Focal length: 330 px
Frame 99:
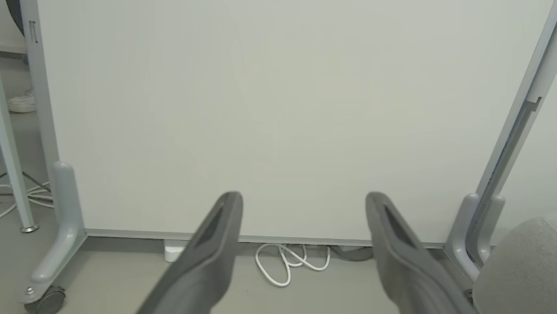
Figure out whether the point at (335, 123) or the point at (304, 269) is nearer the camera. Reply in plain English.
I'd say the point at (335, 123).
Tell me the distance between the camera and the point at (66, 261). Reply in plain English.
Estimated at 71.2cm.
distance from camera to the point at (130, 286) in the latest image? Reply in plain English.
I'd say 73.3cm.
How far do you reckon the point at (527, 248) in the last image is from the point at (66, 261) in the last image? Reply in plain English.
~89.0cm
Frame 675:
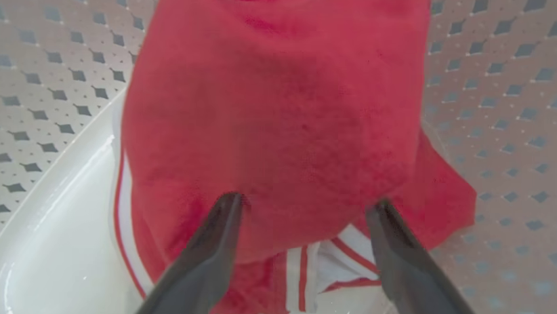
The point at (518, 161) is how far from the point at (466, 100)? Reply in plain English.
3.6cm
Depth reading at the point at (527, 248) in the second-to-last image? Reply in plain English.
Roughly 51.0cm from the viewpoint.
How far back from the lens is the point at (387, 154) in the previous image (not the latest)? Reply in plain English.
About 73.9cm from the camera.
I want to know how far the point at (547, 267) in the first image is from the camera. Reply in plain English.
Close to 45.9cm.
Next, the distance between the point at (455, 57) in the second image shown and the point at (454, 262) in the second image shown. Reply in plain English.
Best guess: 9.4cm.
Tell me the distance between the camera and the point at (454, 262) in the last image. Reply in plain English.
It's about 14.5cm away.
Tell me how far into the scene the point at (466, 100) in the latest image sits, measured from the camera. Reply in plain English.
The point at (466, 100) in the latest image sits about 14.6cm away.
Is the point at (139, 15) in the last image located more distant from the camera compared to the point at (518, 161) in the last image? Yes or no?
yes
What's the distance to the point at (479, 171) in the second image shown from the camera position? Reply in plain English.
14.9cm, roughly.
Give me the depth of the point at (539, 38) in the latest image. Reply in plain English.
About 10.7cm.
